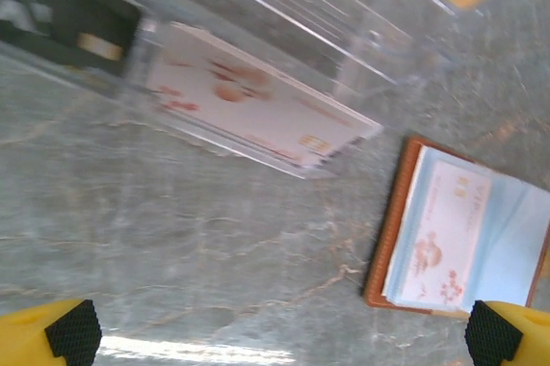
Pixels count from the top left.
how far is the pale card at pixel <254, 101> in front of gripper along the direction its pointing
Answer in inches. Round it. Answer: 3 in ahead.
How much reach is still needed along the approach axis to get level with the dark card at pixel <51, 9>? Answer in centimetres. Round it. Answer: 6 cm in the pointing direction.
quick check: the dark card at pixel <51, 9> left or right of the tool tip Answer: Pretty sure it's left.
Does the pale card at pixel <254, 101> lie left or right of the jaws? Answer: Left!
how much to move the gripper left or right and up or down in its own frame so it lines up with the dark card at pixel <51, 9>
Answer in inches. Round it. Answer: The gripper should go 3 in to the left and 3 in up.
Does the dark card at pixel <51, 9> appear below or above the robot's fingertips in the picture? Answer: In the picture, the dark card at pixel <51, 9> is above the robot's fingertips.
